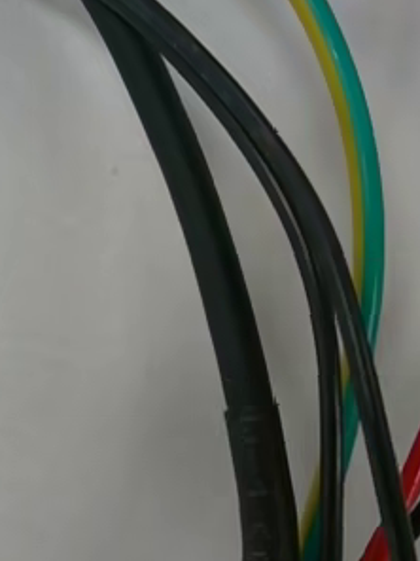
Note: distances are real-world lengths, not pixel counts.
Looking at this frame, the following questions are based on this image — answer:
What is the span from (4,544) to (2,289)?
3.5 cm

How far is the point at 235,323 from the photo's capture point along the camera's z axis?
0.294 feet

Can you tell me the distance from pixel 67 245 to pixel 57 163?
0.42 inches

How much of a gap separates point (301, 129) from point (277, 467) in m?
0.05

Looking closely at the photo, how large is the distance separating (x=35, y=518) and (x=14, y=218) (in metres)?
0.04

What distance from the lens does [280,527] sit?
87 mm

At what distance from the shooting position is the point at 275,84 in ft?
0.34

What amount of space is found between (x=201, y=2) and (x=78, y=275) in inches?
1.59

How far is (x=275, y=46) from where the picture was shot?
0.10m

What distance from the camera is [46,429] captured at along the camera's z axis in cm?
10.1

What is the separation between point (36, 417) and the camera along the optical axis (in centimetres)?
10.1

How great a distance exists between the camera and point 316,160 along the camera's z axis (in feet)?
0.35

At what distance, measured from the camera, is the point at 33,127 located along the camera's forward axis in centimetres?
10.0

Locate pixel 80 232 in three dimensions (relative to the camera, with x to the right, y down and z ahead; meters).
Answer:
(-0.017, -0.006, 0.101)

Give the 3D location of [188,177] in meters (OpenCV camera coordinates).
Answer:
(-0.003, -0.012, 0.091)

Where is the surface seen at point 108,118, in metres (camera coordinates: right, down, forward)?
(-0.013, -0.021, 0.102)

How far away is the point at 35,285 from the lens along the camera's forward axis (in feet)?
0.33
